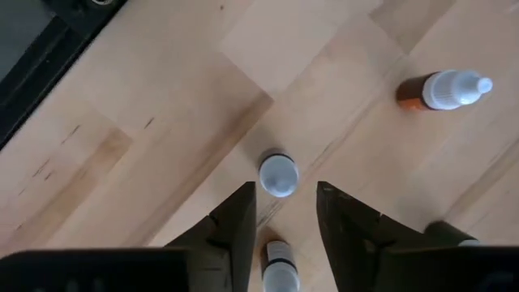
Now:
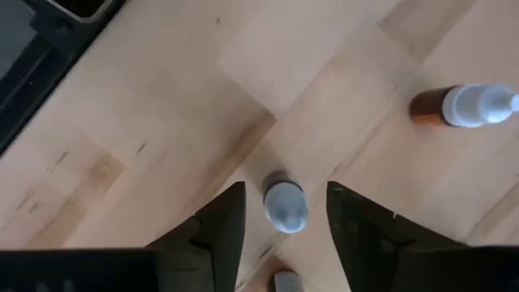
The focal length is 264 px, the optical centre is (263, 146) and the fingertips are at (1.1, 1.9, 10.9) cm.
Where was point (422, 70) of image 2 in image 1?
[409, 58]
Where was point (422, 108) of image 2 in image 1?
[406, 93]
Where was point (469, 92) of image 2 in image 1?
[444, 77]
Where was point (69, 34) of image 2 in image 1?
[84, 16]
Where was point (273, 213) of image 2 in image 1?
[267, 181]
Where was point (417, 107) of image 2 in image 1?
[402, 92]
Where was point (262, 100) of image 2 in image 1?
[260, 83]
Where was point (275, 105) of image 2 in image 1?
[272, 88]
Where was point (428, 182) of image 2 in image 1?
[410, 162]
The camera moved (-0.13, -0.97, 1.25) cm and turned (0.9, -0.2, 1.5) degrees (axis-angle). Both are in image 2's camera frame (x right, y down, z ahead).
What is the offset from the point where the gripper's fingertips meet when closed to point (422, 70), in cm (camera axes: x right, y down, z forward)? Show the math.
In image 1: (409, 58)
Lens distortion: small
With the camera's turn undone = (409, 58) rotated by (-0.9, 0.2, -1.5) degrees = (407, 59)
Disparity in x = 407 - 422 = -15 px
Pixels from centre = 407 - 263 = 144 px
Depth = (focal length * move right - pixels from centre * move ahead) / disparity = (264 * (-0.13) - 144 * 1.25) / (-15) = (-34.32 - 180) / (-15) = -214.32 / (-15) = 14.3 cm
Right of the camera = (x - centre x) * depth / focal length = (422 - 263) * 14.3 / 264 = 8.6 cm
Down from the camera = (y - centre y) * depth / focal length = (70 - 146) * 14.3 / 264 = -4.1 cm
Offset = (right, down, depth) - fingertips = (8.6, -4.1, 14.3) - (1.1, 1.9, 10.9) = (7.5, -6.0, 3.4) cm
Would closing now pinch that exact spot? no
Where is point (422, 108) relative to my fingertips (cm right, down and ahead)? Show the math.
In image 1: (406, 93)
Lens distortion: small
With the camera's turn undone = (406, 93) rotated by (-0.9, 0.2, -1.5) degrees = (405, 93)
Disparity in x = 405 - 422 = -17 px
Pixels from centre = 405 - 263 = 142 px
Depth = (focal length * move right - pixels from centre * move ahead) / disparity = (264 * (-0.13) - 142 * 1.25) / (-17) = (-34.32 - 177.5) / (-17) = -211.82 / (-17) = 12.5 cm
Right of the camera = (x - centre x) * depth / focal length = (422 - 263) * 12.5 / 264 = 7.5 cm
Down from the camera = (y - centre y) * depth / focal length = (108 - 146) * 12.5 / 264 = -1.8 cm
Offset = (right, down, depth) - fingertips = (7.5, -1.8, 12.5) - (1.1, 1.9, 10.9) = (6.4, -3.7, 1.6) cm
Would closing now pinch that exact spot? no
